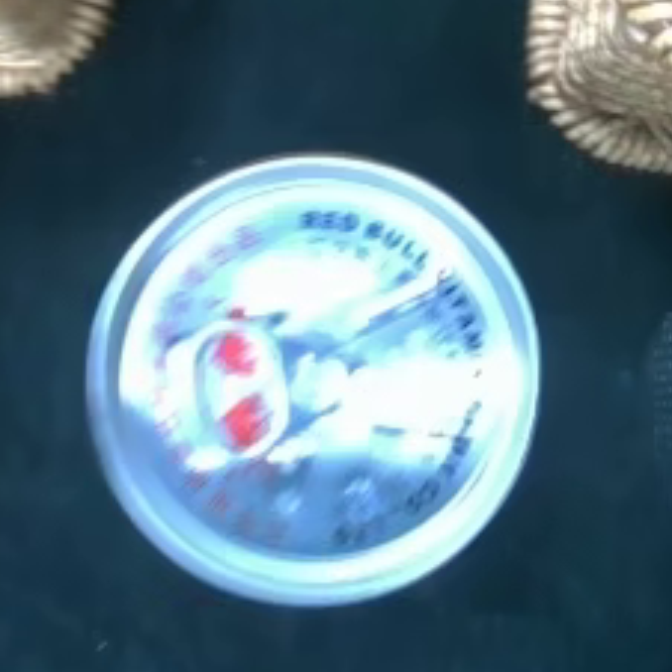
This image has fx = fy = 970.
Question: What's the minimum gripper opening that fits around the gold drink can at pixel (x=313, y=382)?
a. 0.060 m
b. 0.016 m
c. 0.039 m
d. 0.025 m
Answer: a

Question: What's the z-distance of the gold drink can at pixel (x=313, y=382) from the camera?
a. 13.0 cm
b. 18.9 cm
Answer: a

